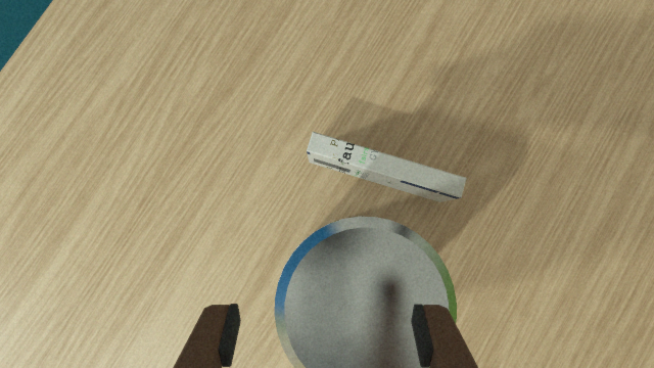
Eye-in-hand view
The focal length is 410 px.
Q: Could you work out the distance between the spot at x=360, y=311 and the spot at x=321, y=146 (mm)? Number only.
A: 109
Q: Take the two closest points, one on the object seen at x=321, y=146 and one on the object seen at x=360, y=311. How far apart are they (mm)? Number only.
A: 27
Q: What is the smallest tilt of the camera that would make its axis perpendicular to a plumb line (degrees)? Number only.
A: 84
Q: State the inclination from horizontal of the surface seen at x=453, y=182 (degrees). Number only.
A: 0
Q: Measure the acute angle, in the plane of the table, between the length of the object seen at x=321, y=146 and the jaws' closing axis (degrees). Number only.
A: 17
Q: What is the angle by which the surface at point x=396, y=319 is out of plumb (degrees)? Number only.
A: 90
